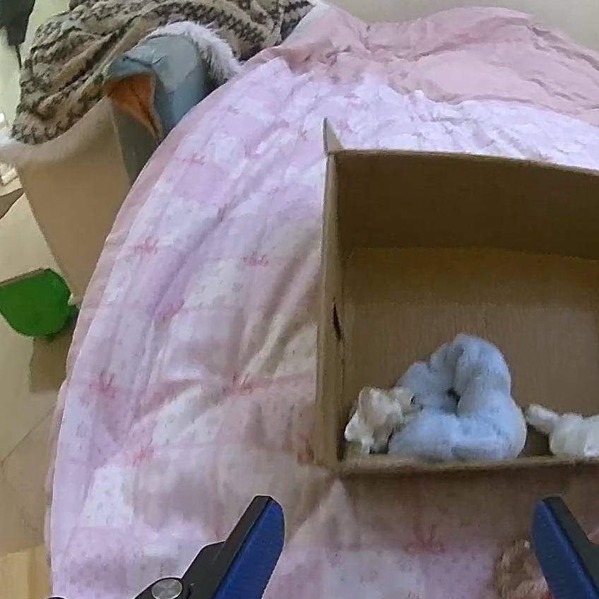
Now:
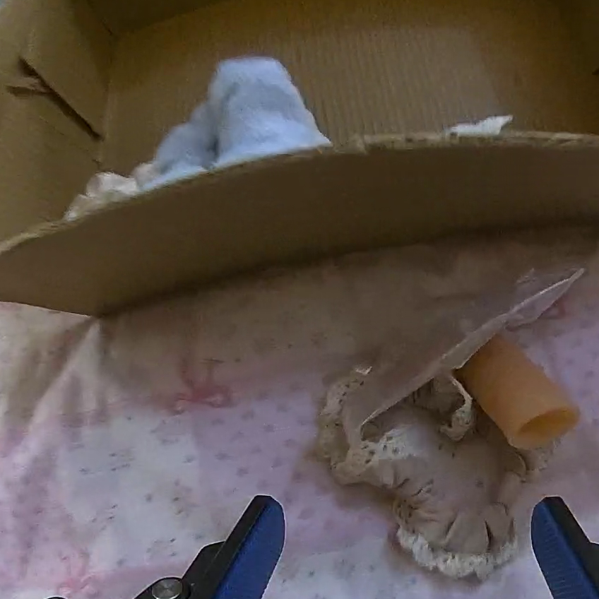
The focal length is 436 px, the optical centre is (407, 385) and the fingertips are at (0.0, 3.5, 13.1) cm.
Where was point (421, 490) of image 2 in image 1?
out of view
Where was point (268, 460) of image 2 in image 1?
[464, 586]
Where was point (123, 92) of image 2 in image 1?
[357, 304]
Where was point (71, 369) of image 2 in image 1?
[328, 511]
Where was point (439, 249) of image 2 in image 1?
[562, 474]
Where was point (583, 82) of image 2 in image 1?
out of view
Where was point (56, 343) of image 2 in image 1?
[310, 488]
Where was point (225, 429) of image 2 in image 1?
[441, 567]
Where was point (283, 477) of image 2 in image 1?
[473, 596]
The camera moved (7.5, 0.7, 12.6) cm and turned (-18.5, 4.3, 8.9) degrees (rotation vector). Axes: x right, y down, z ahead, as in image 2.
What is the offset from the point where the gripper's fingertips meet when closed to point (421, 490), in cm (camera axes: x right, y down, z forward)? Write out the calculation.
Same point in image 1: out of view, so can't triangulate
Depth by eye ≈ 13.4 cm
Right of the camera = (x − centre x) × depth ÷ focal length = (421 − 407) × 13.4 ÷ 436 = 0.4 cm
Down from the camera = (y − centre y) × depth ÷ focal length = (490 − 385) × 13.4 ÷ 436 = 3.2 cm
Offset = (right, down, depth) − fingertips = (0.4, 3.2, 13.4) − (0.0, 3.5, 13.1) = (0.4, -0.3, 0.3) cm
If I closed now, would that point be between the fingertips? yes
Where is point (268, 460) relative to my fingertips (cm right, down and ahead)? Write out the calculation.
Same point in image 1: (464, 586)
Lens distortion: too large to triangulate
Depth by eye ≈ 14.1 cm
Right of the camera ≈ -4.7 cm
Down from the camera ≈ 2.5 cm
Offset = (right, down, depth) − fingertips = (-4.7, 2.5, 14.1) − (0.0, 3.5, 13.1) = (-4.7, -1.0, 1.0) cm
If I closed now, would that point be between the fingertips? maybe
